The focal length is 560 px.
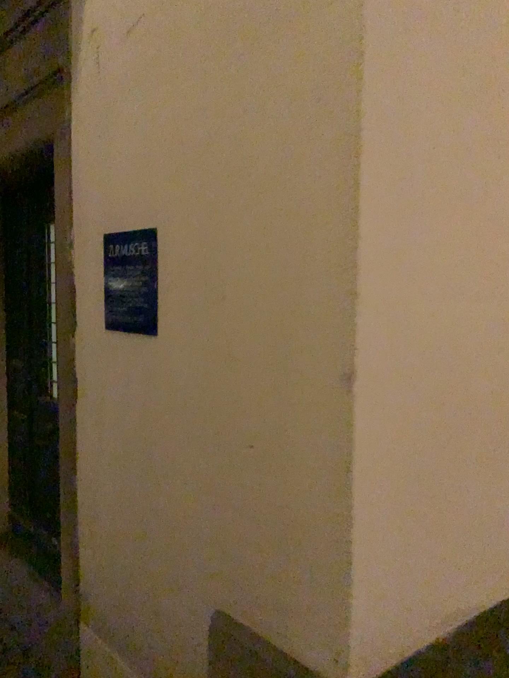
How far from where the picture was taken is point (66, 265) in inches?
74.4

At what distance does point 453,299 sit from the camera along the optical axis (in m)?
1.17

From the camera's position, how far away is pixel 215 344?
129cm

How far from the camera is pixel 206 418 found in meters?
1.32

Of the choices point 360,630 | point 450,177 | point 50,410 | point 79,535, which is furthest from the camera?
point 50,410

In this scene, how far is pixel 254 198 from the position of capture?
3.85 feet

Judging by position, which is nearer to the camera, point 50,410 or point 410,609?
point 410,609

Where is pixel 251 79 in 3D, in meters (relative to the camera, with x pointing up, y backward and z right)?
(0.52, -1.16, 0.00)

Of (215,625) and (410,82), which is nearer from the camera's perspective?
(410,82)

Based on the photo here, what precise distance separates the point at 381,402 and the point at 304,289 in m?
0.26

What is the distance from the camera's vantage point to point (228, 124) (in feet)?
4.00

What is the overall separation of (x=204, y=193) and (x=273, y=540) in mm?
786

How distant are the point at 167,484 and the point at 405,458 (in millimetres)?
653

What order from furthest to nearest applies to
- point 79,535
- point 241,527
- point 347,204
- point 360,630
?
1. point 79,535
2. point 241,527
3. point 360,630
4. point 347,204

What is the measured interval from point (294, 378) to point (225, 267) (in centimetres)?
31

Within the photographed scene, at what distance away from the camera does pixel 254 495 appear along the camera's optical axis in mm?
1215

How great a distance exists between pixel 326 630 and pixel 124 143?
4.24 ft

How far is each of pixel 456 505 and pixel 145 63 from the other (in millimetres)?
1320

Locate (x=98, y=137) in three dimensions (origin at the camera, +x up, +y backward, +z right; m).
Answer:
(0.58, -1.67, -0.46)

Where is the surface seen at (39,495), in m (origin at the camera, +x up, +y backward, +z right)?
(-0.90, -3.06, -1.17)

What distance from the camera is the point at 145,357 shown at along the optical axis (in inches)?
59.4

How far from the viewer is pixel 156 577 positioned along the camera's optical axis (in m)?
1.53
